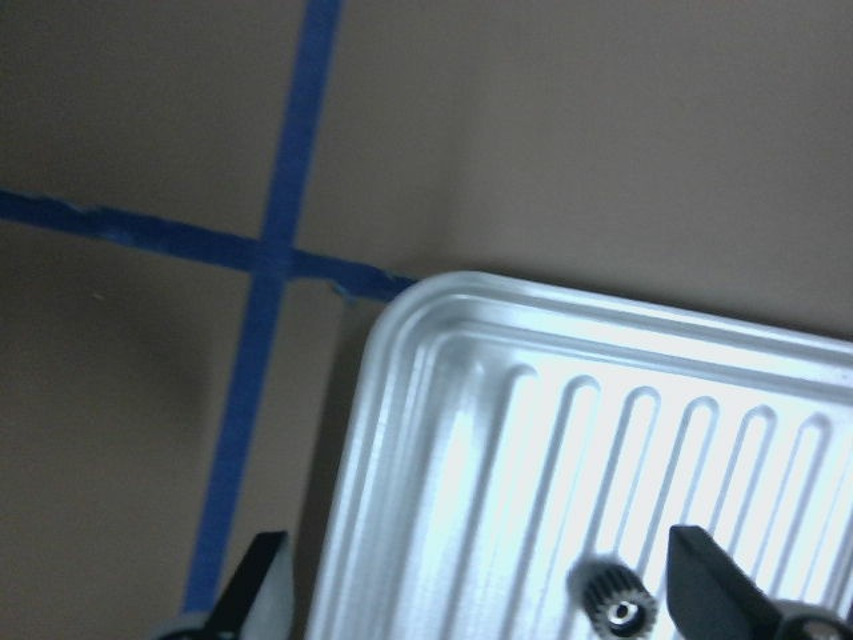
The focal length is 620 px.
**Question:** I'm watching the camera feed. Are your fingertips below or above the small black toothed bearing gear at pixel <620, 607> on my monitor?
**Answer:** above

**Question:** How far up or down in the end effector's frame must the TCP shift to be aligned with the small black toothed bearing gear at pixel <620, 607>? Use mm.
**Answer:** 43 millimetres down

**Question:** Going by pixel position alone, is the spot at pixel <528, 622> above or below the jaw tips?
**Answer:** below

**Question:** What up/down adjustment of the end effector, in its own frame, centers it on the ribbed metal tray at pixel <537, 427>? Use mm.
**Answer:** 20 millimetres up

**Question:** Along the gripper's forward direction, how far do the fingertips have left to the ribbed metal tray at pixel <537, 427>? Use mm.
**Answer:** ~36 millimetres

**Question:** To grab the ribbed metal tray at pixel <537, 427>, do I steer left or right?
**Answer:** right

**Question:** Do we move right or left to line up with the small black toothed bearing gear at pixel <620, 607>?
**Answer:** right

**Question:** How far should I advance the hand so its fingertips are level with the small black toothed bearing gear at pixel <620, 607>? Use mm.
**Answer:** ~41 millimetres

